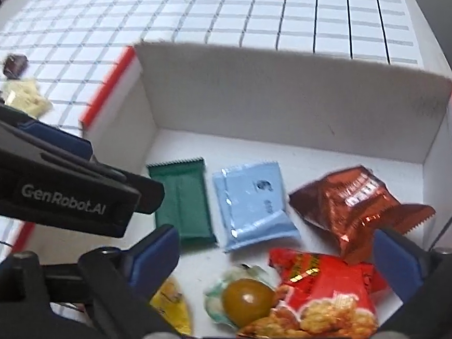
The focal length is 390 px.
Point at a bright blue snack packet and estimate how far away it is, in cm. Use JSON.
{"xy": [249, 191], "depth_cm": 33.1}
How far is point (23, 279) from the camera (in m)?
0.07
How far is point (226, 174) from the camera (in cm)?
35.0
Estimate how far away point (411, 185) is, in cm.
35.2
